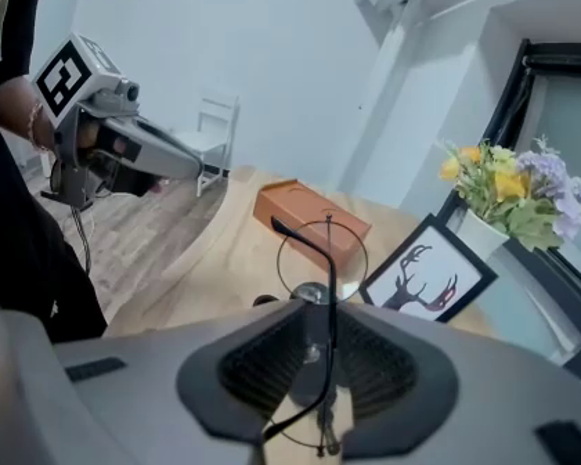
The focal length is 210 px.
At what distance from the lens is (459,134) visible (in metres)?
0.715

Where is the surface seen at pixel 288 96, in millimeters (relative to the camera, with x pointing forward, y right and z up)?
(1574, -53, 1163)

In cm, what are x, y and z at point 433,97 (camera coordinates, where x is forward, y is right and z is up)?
(78.1, 73.0, 69.6)

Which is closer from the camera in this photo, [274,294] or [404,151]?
[274,294]

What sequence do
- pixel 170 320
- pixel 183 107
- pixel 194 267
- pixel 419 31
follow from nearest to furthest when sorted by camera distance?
1. pixel 170 320
2. pixel 194 267
3. pixel 419 31
4. pixel 183 107

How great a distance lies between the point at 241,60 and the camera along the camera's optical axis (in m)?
1.440

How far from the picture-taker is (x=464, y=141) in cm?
73.1

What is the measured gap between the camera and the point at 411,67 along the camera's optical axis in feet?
3.440

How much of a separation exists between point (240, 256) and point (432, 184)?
98.5cm

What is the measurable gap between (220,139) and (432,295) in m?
2.028

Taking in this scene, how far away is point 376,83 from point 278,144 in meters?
1.017

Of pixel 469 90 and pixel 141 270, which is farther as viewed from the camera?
pixel 141 270

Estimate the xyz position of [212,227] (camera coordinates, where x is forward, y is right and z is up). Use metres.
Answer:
(0.445, -0.167, 0.008)

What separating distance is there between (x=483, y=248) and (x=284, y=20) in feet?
6.693

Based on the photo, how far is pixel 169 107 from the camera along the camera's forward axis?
1.736 m

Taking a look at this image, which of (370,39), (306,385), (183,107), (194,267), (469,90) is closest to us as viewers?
(306,385)

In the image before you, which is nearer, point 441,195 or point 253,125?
point 441,195

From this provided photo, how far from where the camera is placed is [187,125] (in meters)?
1.825

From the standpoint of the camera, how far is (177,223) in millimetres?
1459

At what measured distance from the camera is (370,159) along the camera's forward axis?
59.93 inches

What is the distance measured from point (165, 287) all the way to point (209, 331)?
0.288 meters

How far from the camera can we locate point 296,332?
11.0cm

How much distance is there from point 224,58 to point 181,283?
6.451ft
